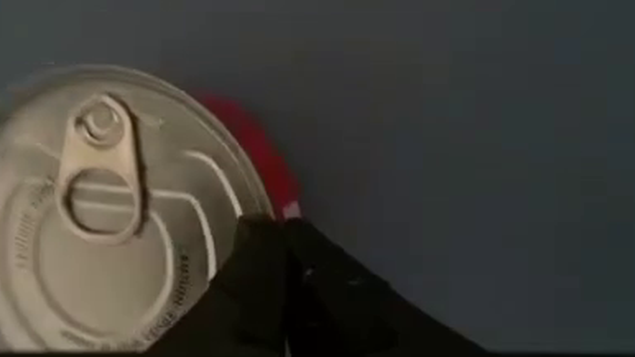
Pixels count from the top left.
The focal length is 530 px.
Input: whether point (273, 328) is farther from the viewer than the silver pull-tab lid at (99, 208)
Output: No.
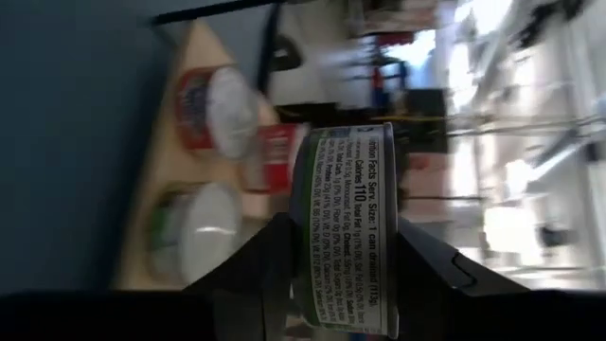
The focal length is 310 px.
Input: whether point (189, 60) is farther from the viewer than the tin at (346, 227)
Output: Yes.
